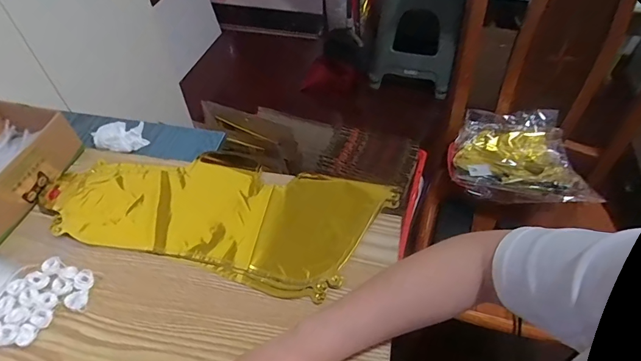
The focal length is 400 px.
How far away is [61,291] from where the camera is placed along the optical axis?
0.44 m

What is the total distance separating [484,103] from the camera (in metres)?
2.20

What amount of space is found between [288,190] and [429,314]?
0.22 meters

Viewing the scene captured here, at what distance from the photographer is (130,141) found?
605 mm

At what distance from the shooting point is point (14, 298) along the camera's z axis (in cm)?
43.6

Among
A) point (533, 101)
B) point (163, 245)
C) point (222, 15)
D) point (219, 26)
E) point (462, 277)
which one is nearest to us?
point (462, 277)

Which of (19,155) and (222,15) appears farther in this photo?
(222,15)

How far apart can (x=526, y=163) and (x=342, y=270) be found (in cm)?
69.5

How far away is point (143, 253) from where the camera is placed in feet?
1.57

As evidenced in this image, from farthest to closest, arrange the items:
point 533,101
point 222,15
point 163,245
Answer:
point 222,15
point 533,101
point 163,245

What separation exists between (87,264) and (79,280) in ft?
0.09

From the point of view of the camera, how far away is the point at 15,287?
44.2 cm

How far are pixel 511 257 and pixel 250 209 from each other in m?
0.30

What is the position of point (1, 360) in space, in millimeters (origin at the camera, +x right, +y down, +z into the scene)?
(-319, 179, 402)

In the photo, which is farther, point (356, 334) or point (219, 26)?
point (219, 26)

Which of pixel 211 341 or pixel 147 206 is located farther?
pixel 147 206

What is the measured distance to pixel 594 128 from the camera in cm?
100.1

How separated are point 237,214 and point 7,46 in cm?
73.0

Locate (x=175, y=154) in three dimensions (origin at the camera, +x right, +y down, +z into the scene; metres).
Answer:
(-0.226, -0.040, 0.627)

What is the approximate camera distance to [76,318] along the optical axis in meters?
0.43

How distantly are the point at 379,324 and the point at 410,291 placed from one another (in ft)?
0.14

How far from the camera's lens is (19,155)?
49.5 centimetres

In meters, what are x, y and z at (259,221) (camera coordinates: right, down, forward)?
(-0.075, 0.050, 0.494)
